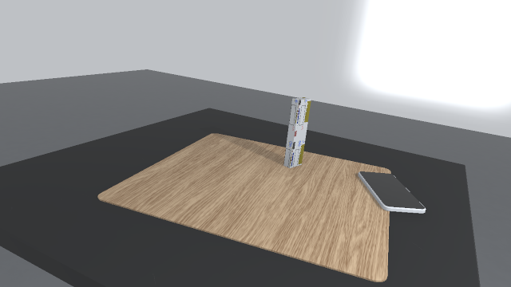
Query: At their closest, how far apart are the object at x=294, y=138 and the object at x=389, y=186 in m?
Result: 0.114
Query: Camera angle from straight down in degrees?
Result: 72
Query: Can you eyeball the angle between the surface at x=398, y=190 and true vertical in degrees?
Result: 90
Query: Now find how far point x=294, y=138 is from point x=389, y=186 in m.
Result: 0.196
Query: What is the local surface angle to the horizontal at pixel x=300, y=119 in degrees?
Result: 89
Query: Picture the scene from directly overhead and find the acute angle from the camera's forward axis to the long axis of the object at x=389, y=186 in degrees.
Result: 4
